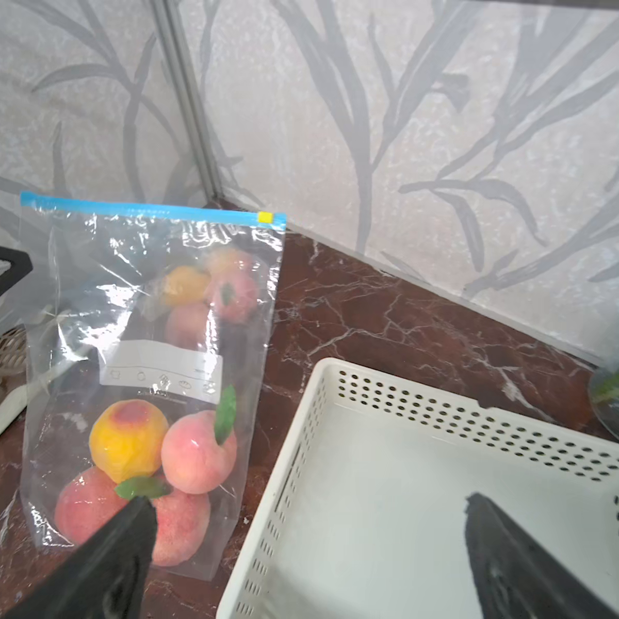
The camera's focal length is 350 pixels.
How far must the fingertips go to be at the white basket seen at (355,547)?
Answer:
0.324 meters
